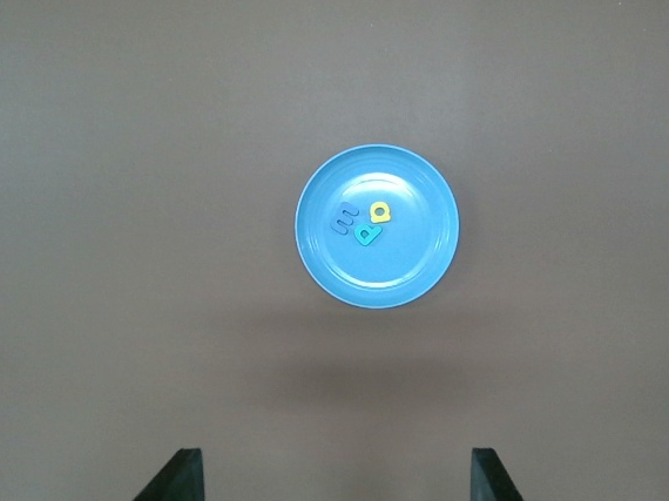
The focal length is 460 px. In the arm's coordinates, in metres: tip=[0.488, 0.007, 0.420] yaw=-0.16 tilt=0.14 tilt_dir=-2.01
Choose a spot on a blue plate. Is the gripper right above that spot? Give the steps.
Blue plate: at (378, 222)
Going straight down, the gripper lands at: (371, 262)
Gap right in the image ≈ 0.008 m
Gap up in the image ≈ 0.050 m
Image right, in the arm's axes = (cos(yaw), sin(yaw)) = (cos(-0.16), sin(-0.16)) = (0.987, -0.159)
Image up, in the arm's axes = (-sin(yaw), cos(yaw)) = (0.159, 0.987)
Move = gap right × image right + gap up × image up = 0.008 × (0.987, -0.159) + 0.050 × (0.159, 0.987) = (0.016, 0.048) m
Goal = tip + move = (0.488, 0.007) + (0.016, 0.048) = (0.504, 0.055) m
Length of the move = √(0.016² + 0.048²) = 0.051 m
Lined up (within 0.02 m)? 0.051 ≥ 0.02, so no
